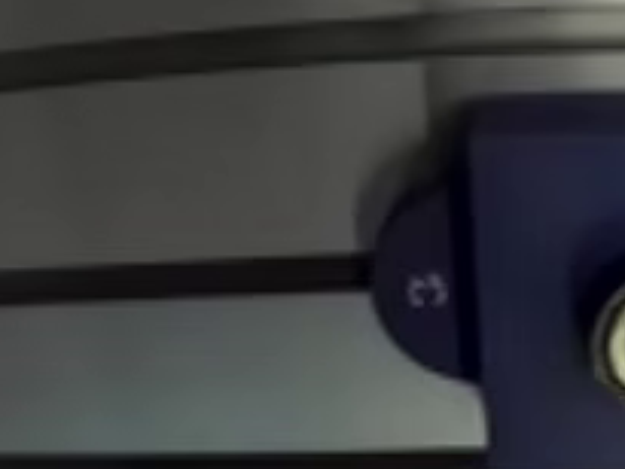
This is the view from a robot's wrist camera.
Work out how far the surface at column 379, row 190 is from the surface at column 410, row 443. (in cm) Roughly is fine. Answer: Approx. 6 cm
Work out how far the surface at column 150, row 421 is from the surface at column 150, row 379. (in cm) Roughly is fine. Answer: Approx. 1 cm
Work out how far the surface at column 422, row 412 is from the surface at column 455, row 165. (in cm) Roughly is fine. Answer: Approx. 6 cm
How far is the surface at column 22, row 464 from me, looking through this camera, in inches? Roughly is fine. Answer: Approx. 11 in
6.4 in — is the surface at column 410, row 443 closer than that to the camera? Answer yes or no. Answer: No
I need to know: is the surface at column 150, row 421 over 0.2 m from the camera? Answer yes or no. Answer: Yes
